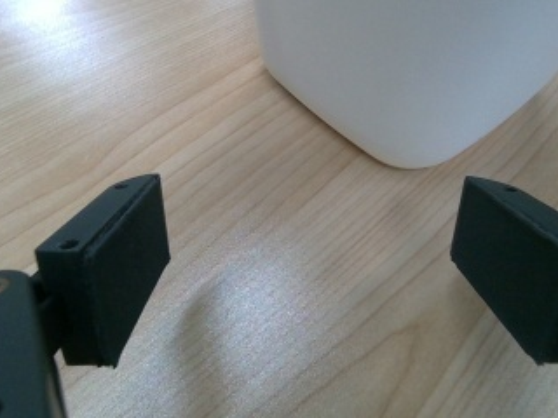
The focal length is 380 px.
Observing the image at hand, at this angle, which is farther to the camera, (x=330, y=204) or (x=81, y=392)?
(x=330, y=204)

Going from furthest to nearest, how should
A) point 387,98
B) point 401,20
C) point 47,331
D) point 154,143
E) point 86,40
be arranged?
point 86,40, point 154,143, point 387,98, point 401,20, point 47,331

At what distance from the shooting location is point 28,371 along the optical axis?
0.166 feet

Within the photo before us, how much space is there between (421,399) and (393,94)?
0.293 feet

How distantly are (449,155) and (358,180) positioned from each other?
3.4 centimetres

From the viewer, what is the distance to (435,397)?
10.0cm

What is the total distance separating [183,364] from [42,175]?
3.74 inches

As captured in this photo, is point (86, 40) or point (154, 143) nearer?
point (154, 143)

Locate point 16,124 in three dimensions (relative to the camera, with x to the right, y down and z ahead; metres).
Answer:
(-0.112, -0.036, 0.163)

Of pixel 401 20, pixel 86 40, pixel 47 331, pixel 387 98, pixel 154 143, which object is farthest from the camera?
pixel 86 40

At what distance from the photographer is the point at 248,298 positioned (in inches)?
4.61

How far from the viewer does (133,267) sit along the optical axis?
3.36 inches

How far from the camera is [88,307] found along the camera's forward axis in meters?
0.07

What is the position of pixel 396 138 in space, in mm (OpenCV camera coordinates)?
(41, -24, 129)

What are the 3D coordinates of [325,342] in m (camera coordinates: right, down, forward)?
(0.013, 0.039, 0.109)

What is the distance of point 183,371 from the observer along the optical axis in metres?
0.11

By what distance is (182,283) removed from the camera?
0.12 meters

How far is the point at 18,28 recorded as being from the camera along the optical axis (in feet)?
0.66

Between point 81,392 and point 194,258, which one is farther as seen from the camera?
point 194,258

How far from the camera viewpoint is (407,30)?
10.0 cm

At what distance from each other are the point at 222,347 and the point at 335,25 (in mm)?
104

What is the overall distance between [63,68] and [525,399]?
0.22 m
